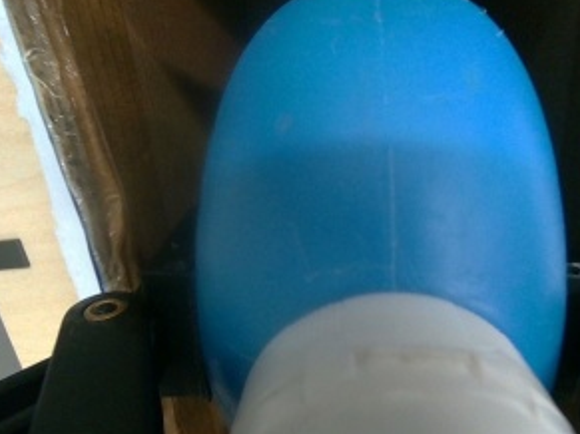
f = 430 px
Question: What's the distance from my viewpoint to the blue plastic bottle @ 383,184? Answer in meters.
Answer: The camera is 0.064 meters from the blue plastic bottle @ 383,184.

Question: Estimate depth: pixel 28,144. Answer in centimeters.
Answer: It's roughly 26.8 centimeters from the lens.

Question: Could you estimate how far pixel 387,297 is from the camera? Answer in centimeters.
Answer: Close to 6.4 centimeters.

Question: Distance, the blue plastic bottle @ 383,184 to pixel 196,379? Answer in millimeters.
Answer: It's about 52 millimeters.

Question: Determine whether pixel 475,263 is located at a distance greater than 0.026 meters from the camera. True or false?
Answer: true

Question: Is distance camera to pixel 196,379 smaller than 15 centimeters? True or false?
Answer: true

